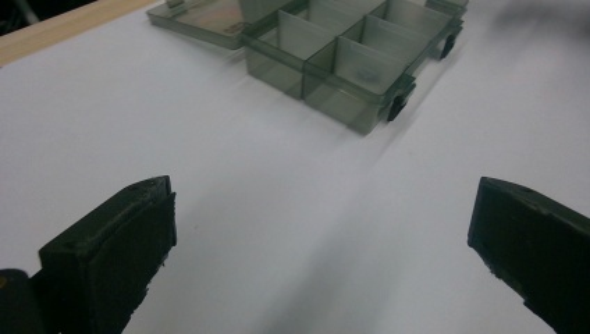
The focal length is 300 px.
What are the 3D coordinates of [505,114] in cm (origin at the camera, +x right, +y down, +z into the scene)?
(18.6, -4.6, 26.5)

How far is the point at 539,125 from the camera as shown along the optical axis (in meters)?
0.259

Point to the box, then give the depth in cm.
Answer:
(355, 48), 24.5 cm

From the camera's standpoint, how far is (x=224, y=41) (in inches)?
10.69

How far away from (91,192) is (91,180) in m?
0.011

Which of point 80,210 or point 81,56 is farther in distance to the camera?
point 81,56

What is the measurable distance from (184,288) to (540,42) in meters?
0.433

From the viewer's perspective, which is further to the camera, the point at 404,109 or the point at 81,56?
the point at 81,56

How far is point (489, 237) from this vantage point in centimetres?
8.2

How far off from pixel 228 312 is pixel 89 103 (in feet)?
0.687

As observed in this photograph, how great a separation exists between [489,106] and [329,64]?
0.492ft

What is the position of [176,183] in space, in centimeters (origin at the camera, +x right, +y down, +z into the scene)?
(-8.3, 1.1, 21.1)

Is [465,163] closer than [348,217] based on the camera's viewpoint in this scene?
No

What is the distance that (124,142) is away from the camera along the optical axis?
0.754ft

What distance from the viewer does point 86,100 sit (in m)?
0.254

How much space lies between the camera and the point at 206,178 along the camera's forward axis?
21.3 cm

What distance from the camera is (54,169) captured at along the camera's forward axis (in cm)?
21.3

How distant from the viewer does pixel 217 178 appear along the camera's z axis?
8.41 inches
